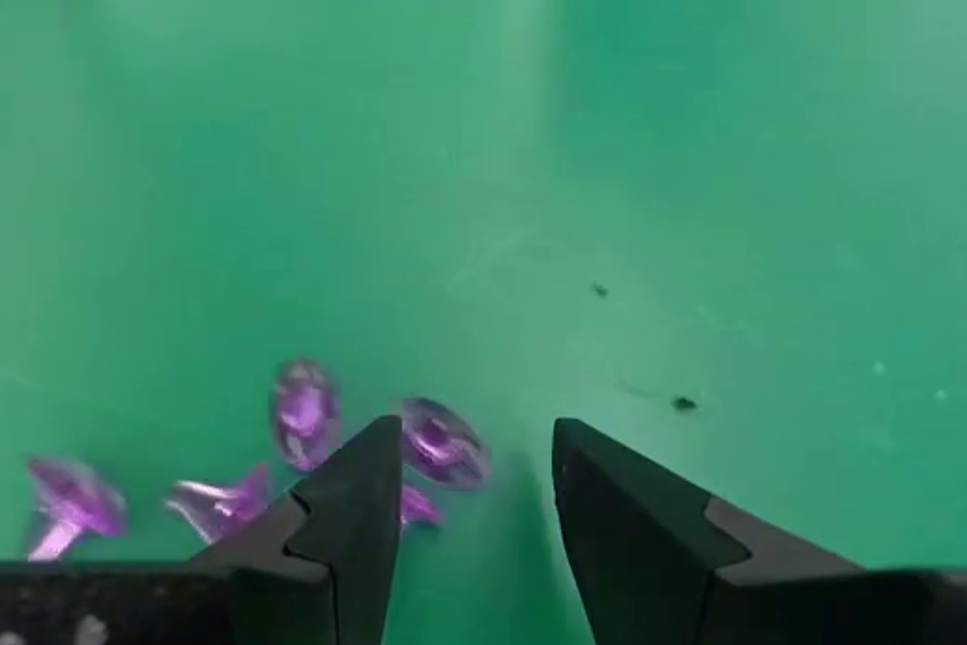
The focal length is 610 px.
Between the small translucent purple trinket seen at 307,414 and the purple hat-shaped trinket seen at 83,505, which object is the farther one from the gripper's fingertips?
=> the purple hat-shaped trinket
Picture the camera frozen in place: which way must the tiny purple cone-shaped trinket seen at 216,507 move to reach the horizontal centre of the image?
=> right
